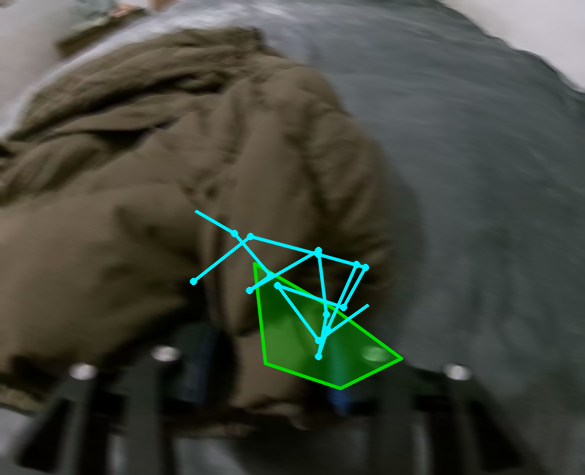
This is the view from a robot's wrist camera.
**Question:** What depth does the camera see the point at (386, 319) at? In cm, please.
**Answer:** 13.9 centimeters

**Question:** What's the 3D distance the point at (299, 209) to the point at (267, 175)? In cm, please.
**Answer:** 1.8 centimeters

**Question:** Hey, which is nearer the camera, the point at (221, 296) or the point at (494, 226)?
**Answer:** the point at (221, 296)

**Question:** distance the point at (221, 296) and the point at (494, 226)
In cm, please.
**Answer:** 19.1 centimeters

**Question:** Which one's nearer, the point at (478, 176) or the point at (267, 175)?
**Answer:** the point at (267, 175)

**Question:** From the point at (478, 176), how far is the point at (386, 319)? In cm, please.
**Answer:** 15.9 centimeters

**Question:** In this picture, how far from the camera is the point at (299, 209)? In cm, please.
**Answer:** 9.8 centimeters

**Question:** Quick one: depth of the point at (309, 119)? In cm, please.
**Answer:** 12.5 centimeters

